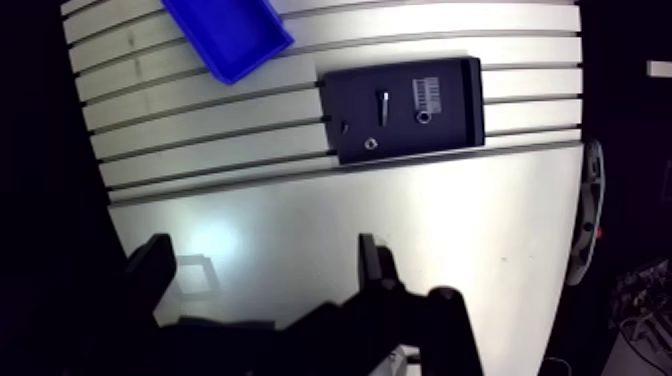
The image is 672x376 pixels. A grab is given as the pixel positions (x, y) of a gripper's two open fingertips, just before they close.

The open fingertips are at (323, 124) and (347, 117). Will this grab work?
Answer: Yes

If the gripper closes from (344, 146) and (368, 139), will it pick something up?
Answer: No

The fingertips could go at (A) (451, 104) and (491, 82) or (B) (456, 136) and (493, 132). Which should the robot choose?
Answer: A

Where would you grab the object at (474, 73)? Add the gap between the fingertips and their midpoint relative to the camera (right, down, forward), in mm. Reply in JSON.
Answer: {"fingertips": [[457, 101], [485, 90]], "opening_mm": 46, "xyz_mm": [195, -143, 497]}

